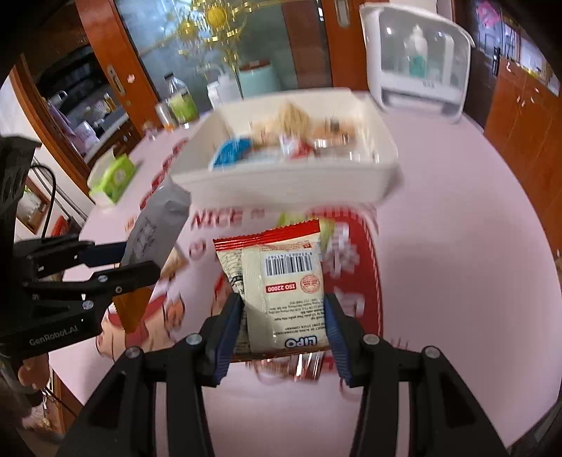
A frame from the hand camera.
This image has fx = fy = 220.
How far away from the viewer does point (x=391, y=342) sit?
18.9 centimeters
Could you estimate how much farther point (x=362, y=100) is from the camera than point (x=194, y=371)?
26.9 centimeters
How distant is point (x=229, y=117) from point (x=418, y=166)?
39.5 centimeters
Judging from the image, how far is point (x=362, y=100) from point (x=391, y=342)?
40.8 centimeters
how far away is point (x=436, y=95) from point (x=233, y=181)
49.8 centimeters
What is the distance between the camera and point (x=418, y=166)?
30.8 centimeters
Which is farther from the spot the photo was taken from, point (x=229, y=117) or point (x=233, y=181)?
Point (x=229, y=117)
